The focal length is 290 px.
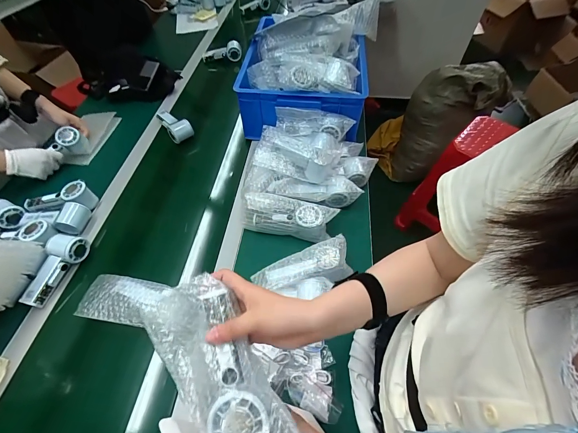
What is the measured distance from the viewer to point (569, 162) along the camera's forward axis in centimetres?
16.7

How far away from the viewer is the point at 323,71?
2.276 ft

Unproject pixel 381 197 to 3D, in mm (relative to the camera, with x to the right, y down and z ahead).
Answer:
(558, -114, 1752)

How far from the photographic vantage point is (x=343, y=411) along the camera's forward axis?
0.469 meters

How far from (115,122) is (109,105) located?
0.110 meters

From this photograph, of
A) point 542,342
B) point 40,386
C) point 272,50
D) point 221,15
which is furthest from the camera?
point 221,15

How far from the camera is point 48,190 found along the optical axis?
0.815 m

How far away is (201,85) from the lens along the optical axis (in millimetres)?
1326

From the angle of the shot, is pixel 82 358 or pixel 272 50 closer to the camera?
pixel 82 358

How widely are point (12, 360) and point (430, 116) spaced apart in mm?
1714

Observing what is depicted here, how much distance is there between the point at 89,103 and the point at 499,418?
1382 mm

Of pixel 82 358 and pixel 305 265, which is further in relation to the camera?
pixel 82 358

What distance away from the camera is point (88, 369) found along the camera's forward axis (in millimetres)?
702

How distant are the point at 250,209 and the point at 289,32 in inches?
19.89

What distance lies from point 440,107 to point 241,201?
1.256m

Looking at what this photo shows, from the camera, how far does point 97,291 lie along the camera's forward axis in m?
0.557

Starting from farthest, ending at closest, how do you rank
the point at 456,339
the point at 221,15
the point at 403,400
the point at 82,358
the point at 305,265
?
the point at 221,15
the point at 82,358
the point at 305,265
the point at 403,400
the point at 456,339

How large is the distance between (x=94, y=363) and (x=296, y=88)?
83.7 centimetres

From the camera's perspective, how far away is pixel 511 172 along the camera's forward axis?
23.4 centimetres

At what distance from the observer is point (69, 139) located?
2.600ft

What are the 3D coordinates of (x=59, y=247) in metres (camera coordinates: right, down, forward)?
(-0.483, 0.066, 0.612)

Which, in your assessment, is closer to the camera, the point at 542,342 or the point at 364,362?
the point at 542,342

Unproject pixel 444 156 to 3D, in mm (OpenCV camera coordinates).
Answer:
(636, -245, 1187)
